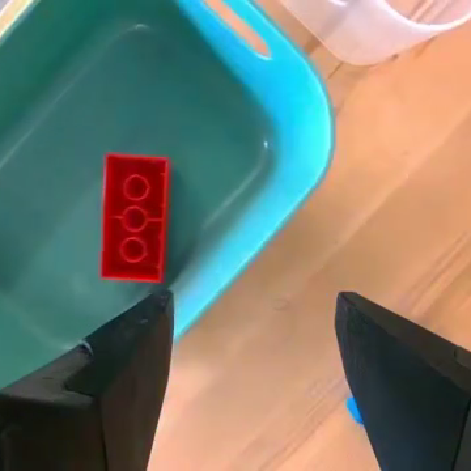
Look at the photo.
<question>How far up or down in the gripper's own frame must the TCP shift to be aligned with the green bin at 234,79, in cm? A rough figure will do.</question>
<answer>Shift 6 cm up.</answer>
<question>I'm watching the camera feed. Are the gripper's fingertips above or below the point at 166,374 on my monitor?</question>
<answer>In the picture, the gripper's fingertips are above the point at 166,374.</answer>
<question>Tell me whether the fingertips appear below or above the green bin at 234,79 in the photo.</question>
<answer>The fingertips appear below the green bin at 234,79 in the photo.</answer>
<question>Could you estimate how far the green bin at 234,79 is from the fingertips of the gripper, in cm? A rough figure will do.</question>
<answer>16 cm, roughly.</answer>
